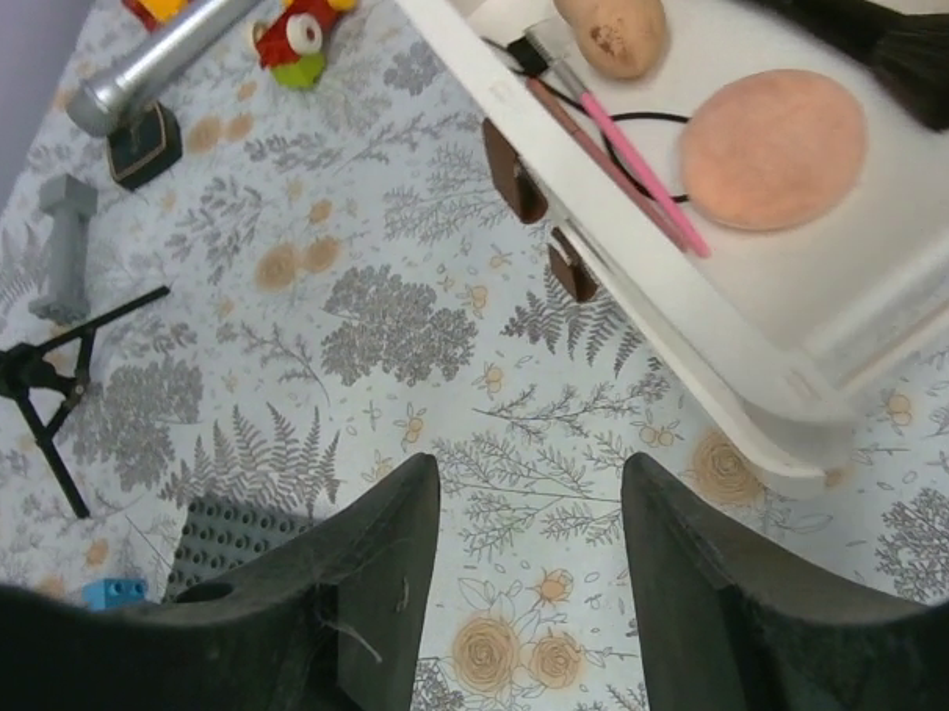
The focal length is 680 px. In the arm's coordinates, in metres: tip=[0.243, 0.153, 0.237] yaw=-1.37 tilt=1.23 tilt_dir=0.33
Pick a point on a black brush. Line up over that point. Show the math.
Black brush: pixel (943, 58)
Where the gripper would land: (687, 551)
Offset right in the picture ≈ 0.114 m
Offset up in the picture ≈ 0.129 m
Picture right, in the arm's axes = (cos(yaw), sin(yaw)) = (cos(-1.37), sin(-1.37)) = (0.199, -0.980)
Picture up, in the arm's axes = (-sin(yaw), cos(yaw)) = (0.980, 0.199)
Move = offset right × picture right + offset up × picture up = 0.114 × (0.199, -0.980) + 0.129 × (0.980, 0.199) = (0.149, -0.086) m
New position = tip + move = (0.243, 0.153) + (0.149, -0.086) = (0.392, 0.067) m
Length of the move = √(0.149² + (-0.086)²) = 0.172 m
Lined up before the move (within 0.02 m)? 0.172 ≥ 0.02, so no
